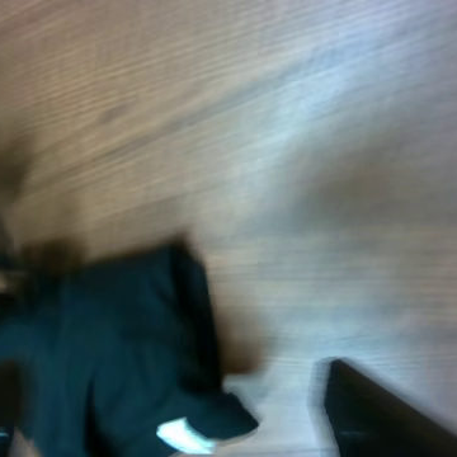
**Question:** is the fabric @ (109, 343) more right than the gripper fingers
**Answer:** No

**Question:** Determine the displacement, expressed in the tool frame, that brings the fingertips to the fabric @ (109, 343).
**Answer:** Measured from the fingertips in the end effector's frame, the fabric @ (109, 343) lies 4.8 centimetres left, 13.6 centimetres down and 17.2 centimetres forward.

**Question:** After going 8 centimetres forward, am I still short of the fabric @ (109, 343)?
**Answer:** Yes

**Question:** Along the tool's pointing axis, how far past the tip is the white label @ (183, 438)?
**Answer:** The approach depth from the fingertips to the white label @ (183, 438) is about 13.5 centimetres.

